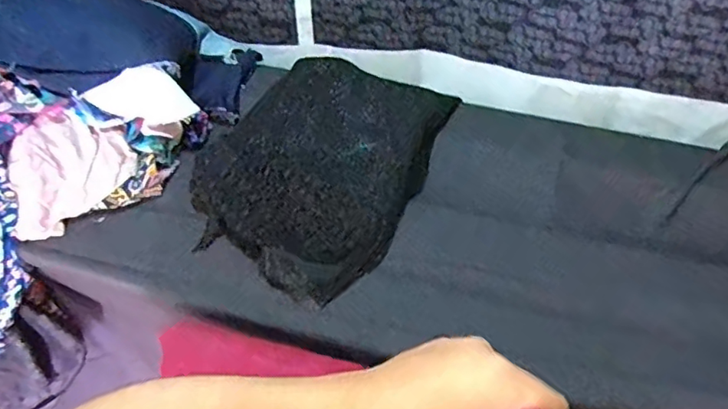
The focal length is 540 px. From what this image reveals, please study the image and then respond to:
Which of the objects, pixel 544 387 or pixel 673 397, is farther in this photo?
pixel 673 397

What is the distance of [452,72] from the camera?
1.059 m

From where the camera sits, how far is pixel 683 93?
0.954 metres

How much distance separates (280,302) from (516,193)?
0.354 meters

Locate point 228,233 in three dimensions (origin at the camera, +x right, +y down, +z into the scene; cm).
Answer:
(-16.2, 3.4, 65.2)

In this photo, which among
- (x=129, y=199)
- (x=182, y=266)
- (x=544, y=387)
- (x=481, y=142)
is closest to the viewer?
(x=544, y=387)

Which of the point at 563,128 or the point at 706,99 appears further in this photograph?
the point at 706,99

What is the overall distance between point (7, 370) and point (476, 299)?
2.237 ft

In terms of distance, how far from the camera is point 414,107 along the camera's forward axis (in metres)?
0.833

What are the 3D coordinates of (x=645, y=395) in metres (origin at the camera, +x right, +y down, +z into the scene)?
(0.281, 0.191, 0.543)

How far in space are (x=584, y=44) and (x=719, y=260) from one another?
440 mm

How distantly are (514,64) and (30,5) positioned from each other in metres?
0.777

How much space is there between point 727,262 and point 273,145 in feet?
1.927

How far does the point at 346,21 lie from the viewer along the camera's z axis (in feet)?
3.387

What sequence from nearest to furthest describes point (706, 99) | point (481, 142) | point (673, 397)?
point (673, 397)
point (481, 142)
point (706, 99)

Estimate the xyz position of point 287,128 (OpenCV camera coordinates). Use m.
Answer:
(-0.104, -0.104, 0.742)

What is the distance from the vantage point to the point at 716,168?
2.481 feet

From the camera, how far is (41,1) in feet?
2.403

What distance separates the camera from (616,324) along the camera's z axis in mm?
603

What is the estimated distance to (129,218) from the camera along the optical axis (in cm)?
68.9

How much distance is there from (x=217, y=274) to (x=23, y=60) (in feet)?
1.248

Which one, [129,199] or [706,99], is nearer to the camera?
[129,199]

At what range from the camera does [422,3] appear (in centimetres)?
99.3
